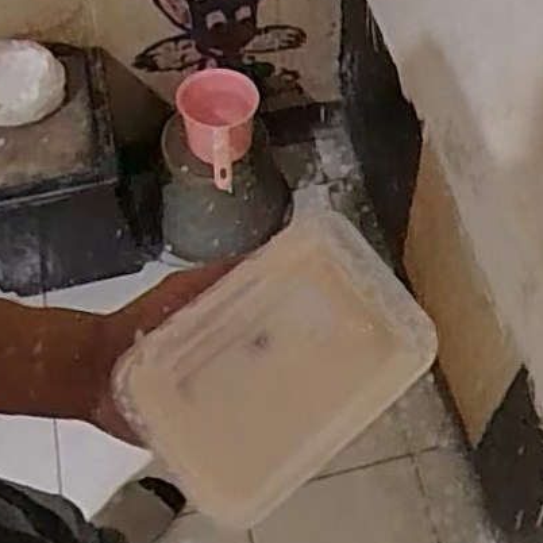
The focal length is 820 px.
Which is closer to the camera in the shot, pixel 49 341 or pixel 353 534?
pixel 49 341

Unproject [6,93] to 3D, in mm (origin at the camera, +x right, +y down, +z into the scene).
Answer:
(-419, -282, 1310)

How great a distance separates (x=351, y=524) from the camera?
1404 mm

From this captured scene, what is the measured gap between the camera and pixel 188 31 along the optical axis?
1.440 m

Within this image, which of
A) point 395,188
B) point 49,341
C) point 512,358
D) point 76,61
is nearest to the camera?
point 49,341

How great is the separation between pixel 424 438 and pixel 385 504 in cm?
13.2

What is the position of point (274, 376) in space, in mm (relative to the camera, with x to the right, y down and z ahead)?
(2, 63, 504)

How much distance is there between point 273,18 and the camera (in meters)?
1.445

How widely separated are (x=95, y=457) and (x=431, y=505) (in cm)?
56.7

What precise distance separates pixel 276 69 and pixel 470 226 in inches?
27.34

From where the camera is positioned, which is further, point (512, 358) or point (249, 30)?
point (249, 30)

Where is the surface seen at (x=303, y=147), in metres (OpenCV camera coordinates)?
(0.069, -0.267, 1.753)

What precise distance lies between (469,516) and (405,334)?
38.46 inches

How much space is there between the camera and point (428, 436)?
1.443 m

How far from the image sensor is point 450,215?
1.124m

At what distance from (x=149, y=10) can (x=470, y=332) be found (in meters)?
0.754

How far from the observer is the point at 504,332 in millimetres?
1050

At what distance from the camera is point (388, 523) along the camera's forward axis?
4.572ft

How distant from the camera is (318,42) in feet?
5.120

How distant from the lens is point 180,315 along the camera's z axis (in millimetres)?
473

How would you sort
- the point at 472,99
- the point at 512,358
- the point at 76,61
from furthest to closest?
the point at 76,61
the point at 512,358
the point at 472,99

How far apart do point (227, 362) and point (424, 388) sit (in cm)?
103.2

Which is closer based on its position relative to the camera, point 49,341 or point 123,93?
point 49,341
